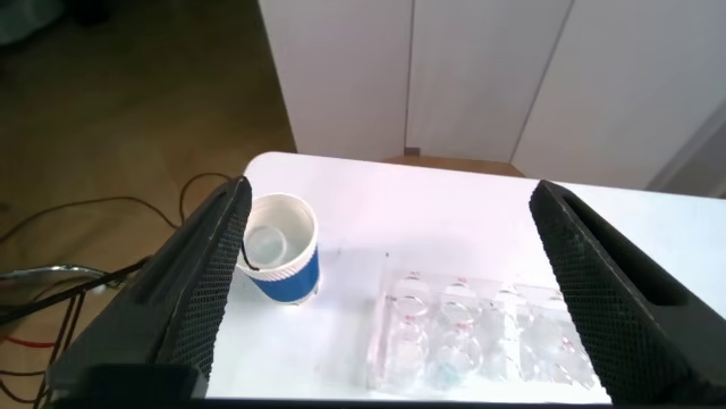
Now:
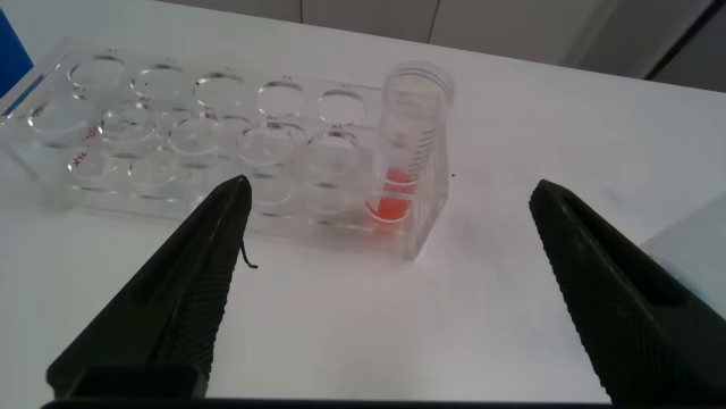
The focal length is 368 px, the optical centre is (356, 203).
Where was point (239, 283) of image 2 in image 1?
out of view
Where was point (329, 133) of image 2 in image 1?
hidden
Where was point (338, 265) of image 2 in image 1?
out of view
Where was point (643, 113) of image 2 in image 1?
out of view
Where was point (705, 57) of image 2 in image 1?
out of view
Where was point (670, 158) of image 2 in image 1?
out of view
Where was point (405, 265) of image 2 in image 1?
out of view
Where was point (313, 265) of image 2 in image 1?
out of view
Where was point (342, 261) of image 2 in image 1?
out of view
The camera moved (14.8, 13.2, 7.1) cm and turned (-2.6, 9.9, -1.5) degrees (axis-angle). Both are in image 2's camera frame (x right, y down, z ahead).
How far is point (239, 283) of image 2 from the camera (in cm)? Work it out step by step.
Match in image 1: out of view, so can't triangulate
Depth: about 22.1 cm
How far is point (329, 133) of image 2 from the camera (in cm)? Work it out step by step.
Match in image 1: hidden, so can't triangulate
Depth: about 20.8 cm
